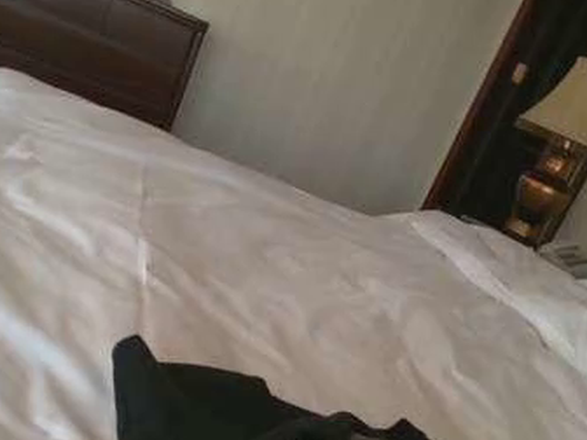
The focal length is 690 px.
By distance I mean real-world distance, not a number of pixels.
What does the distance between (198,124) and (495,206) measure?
1.725 metres

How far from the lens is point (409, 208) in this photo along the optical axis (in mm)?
4098

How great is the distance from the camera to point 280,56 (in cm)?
364.4

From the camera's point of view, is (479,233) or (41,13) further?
(41,13)

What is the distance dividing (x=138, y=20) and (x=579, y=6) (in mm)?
2292

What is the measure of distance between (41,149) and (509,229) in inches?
83.86

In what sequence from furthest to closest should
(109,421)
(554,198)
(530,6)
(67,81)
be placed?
1. (530,6)
2. (67,81)
3. (554,198)
4. (109,421)

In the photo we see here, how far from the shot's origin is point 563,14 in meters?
3.752

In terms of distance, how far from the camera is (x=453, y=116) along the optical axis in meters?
3.978

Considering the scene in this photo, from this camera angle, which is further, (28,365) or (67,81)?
(67,81)

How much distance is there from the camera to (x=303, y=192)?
172.3cm

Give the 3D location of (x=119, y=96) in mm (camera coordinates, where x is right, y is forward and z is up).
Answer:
(-748, 3042, 524)

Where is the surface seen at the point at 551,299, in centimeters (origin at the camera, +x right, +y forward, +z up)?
(53.6, 141.7, -16.6)

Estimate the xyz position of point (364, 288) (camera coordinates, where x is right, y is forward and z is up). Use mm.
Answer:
(114, 1109, -113)

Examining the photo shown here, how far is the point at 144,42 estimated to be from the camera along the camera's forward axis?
3003 millimetres

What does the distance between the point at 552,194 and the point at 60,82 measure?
206.1cm

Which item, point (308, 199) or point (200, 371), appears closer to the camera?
point (200, 371)

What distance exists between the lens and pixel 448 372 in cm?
89.5

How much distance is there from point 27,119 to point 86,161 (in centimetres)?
21.3

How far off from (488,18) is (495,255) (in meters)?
2.464

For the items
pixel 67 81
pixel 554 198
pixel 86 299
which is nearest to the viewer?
pixel 86 299

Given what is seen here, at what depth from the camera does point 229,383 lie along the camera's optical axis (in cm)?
60.7

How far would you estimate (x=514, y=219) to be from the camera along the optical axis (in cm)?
282.1
